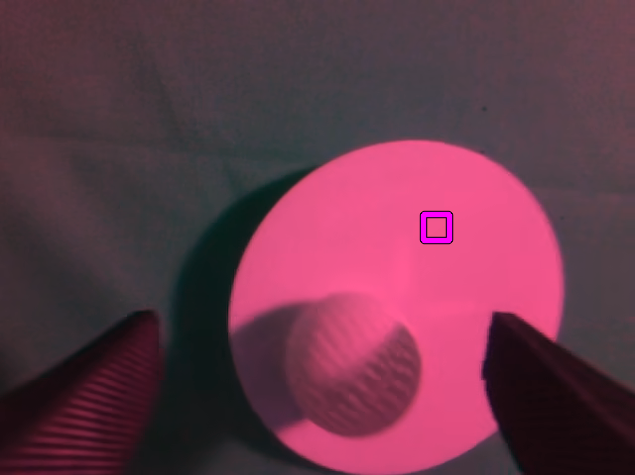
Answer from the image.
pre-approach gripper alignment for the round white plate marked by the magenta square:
0.04 m right and 0.01 m up.
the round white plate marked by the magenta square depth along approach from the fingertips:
0.06 m.
